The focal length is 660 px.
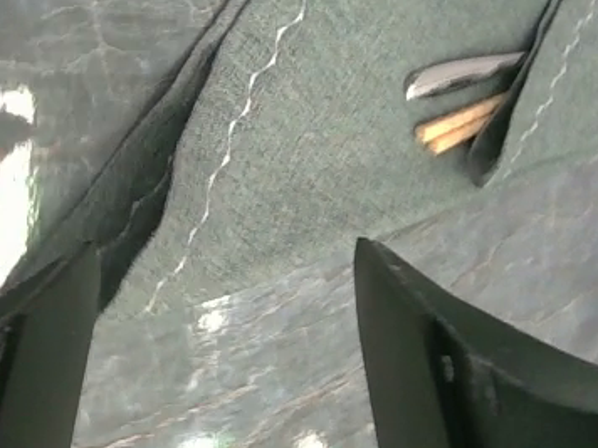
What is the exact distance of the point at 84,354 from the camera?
0.455 ft

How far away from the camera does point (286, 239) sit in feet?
0.967

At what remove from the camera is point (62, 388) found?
120 millimetres

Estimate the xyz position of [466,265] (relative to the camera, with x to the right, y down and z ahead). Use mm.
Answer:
(96, 24, 396)

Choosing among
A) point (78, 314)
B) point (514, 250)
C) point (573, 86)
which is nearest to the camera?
point (78, 314)

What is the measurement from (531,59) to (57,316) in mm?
324

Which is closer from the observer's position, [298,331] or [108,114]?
[108,114]

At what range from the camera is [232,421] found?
0.988 feet

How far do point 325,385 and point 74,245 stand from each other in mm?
162

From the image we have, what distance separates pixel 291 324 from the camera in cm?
31.1

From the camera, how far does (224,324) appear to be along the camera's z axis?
0.930 ft

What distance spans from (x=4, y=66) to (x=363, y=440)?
27.4 cm

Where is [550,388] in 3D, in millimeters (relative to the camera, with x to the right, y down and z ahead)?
(26, 17, 74)

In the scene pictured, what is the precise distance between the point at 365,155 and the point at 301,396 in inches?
4.76

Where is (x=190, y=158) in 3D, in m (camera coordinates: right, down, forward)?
(-0.042, -0.025, 0.249)

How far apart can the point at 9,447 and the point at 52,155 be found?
0.138m

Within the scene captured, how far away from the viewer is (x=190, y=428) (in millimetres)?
286

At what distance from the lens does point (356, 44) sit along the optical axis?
0.965 feet

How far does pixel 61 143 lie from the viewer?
21.3 centimetres

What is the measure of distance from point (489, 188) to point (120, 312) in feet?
0.773

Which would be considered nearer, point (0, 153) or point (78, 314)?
point (78, 314)

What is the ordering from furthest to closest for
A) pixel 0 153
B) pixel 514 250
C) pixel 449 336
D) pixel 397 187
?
pixel 514 250 → pixel 397 187 → pixel 0 153 → pixel 449 336

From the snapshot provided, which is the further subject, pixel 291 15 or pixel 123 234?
pixel 291 15
